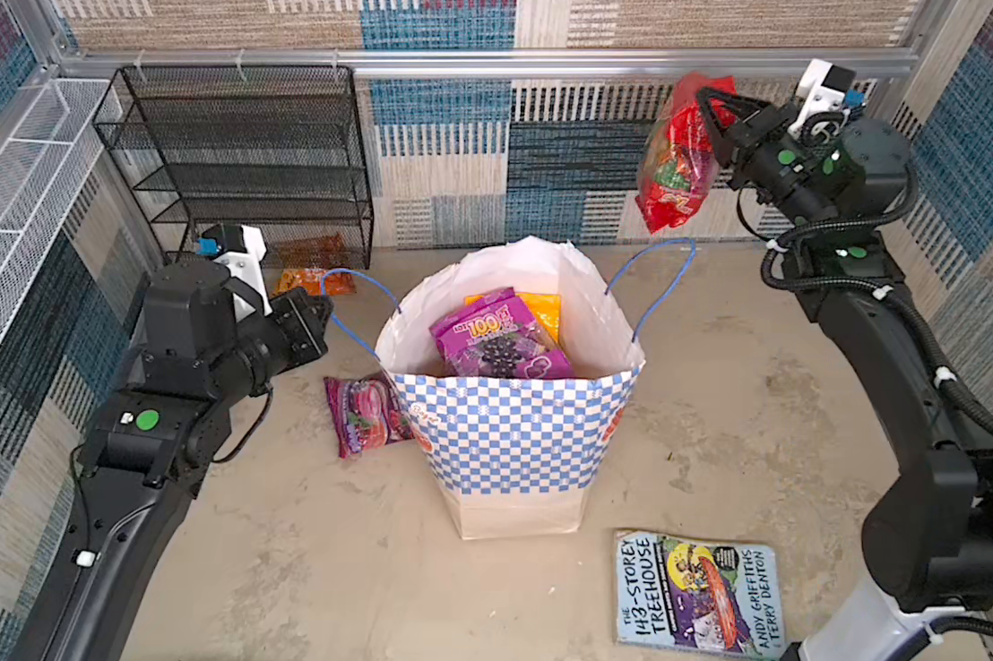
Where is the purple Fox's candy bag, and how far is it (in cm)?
(366, 416), 98.0 cm
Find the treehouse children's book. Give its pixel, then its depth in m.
(674, 590), 0.830 m
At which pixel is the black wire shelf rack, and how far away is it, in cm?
(278, 152), 111.7 cm
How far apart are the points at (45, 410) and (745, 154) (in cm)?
93.2
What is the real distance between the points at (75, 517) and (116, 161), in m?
0.82
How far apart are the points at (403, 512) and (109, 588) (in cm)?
53.8
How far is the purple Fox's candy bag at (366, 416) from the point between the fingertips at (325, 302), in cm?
31.0
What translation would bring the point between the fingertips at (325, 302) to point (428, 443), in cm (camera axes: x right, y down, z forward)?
10.5, 16.2, 7.3
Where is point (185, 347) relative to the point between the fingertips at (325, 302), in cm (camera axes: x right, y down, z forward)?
-6.1, 3.8, -21.6
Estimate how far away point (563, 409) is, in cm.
73.1
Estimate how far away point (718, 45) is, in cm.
98.9
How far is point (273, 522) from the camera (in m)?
0.92
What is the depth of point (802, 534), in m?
0.90
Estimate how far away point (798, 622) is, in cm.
83.4
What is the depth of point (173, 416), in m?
0.48
